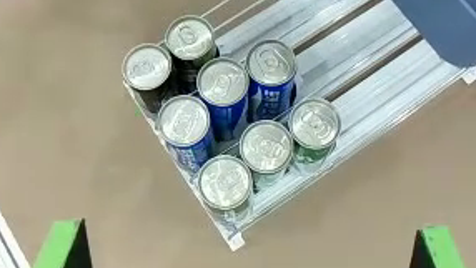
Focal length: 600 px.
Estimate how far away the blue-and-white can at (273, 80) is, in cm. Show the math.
Real size ≈ 4.5 cm
Edges: (250, 80), (295, 80)
Size in pixels = 295 − 250 = 45 px
Depth = focal length × real size / size in pixels = 600 × 4.5 / 45 = 60.0 cm
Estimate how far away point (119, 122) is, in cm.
73.1
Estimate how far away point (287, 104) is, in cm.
64.0
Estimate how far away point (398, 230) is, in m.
0.672
